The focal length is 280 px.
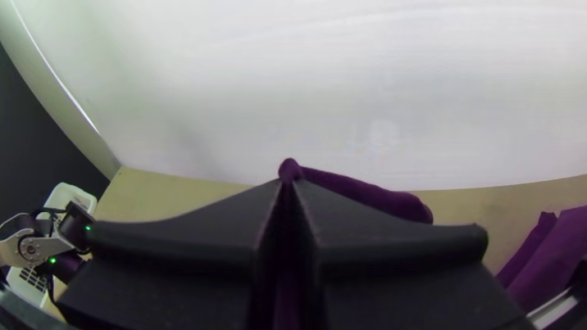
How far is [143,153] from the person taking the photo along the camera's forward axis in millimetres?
902

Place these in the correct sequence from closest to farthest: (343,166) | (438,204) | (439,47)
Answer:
(439,47)
(438,204)
(343,166)

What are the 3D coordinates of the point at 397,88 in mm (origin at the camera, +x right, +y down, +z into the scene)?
(167, -117, 417)

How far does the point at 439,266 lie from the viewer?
0.138ft

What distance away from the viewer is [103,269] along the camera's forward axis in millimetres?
38

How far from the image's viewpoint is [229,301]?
0.04m

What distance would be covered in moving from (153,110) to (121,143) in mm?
375

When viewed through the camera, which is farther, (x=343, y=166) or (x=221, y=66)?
(x=343, y=166)

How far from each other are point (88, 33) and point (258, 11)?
496mm

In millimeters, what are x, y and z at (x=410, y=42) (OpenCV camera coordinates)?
(169, -168, 349)

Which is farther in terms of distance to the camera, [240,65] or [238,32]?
[240,65]

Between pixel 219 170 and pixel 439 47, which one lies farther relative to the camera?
pixel 219 170

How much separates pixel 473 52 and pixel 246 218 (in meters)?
0.41

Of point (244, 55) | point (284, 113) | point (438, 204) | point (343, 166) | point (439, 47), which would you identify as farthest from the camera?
point (343, 166)

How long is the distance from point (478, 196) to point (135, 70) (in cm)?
74.2

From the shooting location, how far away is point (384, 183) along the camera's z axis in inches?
24.21

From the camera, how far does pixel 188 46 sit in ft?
1.53

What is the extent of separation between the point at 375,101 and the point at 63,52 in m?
0.90

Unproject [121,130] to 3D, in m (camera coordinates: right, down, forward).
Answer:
(-0.591, -0.095, 0.838)

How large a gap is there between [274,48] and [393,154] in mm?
304

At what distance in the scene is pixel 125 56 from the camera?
539 millimetres

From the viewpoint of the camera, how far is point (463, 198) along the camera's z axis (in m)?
0.38

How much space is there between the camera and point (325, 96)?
473 mm
